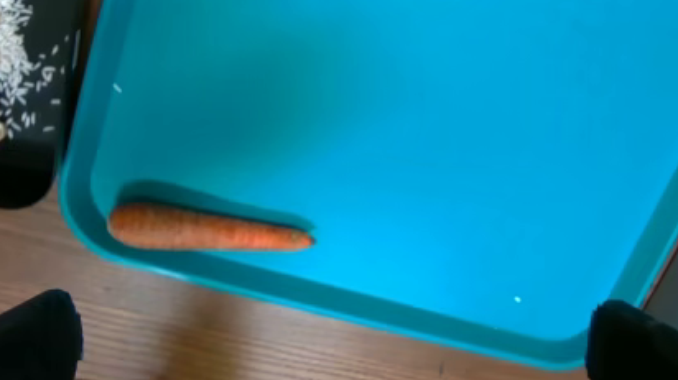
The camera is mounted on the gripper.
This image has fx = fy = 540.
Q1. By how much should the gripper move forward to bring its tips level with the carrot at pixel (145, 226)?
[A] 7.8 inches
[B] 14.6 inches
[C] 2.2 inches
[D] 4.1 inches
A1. A

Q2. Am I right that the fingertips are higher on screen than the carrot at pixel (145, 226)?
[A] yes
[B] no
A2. B

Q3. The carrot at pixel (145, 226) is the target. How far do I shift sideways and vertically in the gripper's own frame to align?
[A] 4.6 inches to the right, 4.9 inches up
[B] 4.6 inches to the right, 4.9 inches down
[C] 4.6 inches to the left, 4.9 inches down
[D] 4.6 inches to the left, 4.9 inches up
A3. C

